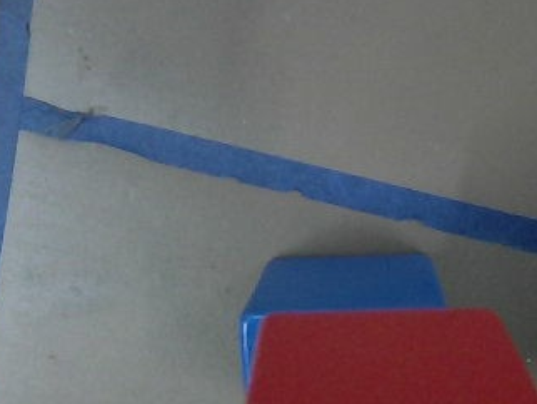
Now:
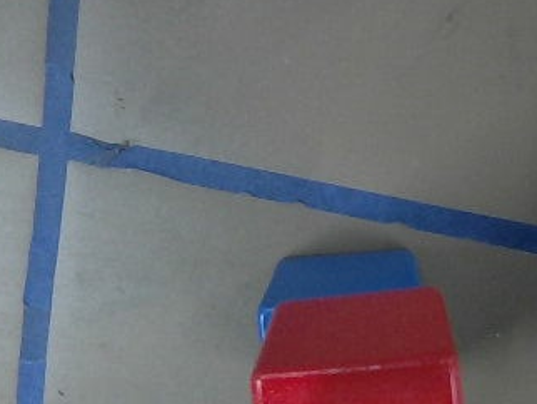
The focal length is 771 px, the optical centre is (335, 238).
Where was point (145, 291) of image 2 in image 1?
[106, 292]
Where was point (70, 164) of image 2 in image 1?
[22, 134]
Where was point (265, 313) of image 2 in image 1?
[250, 321]
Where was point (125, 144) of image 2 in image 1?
[89, 113]
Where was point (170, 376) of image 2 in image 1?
[132, 397]
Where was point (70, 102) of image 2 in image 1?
[25, 59]
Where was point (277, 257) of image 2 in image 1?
[267, 257]
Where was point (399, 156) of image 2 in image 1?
[418, 139]
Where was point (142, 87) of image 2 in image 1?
[112, 44]
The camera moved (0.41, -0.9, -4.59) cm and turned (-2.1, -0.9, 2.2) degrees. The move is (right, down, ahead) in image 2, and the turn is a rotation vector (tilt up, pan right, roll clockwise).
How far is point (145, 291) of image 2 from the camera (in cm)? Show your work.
In image 1: (106, 292)
Lens distortion: small
With the camera's turn undone = (106, 292) rotated by (2.1, 0.9, -2.2) degrees = (121, 272)
Parallax in x = 121 - 145 = -24 px
Pixels from centre = 121 - 335 = -214 px
Depth = (focal length * move right - pixels from centre * move ahead) / parallax = (771 * 0.41 - (-214) * (-4.59)) / (-24) = (316.11 - 982.26) / (-24) = -666.15 / (-24) = 27.8 cm
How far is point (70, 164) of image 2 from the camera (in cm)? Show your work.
In image 1: (22, 134)
Lens distortion: small
With the camera's turn undone = (22, 134) rotated by (2.1, 0.9, -2.2) degrees = (30, 118)
Parallax in y = 118 - 164 = -46 px
Pixels from centre = 118 - 238 = -120 px
Depth = (focal length * move down - pixels from centre * move ahead) / parallax = (771 * (-0.9) - (-120) * (-4.59)) / (-46) = (-693.9 - 550.8) / (-46) = -1244.7 / (-46) = 27.1 cm
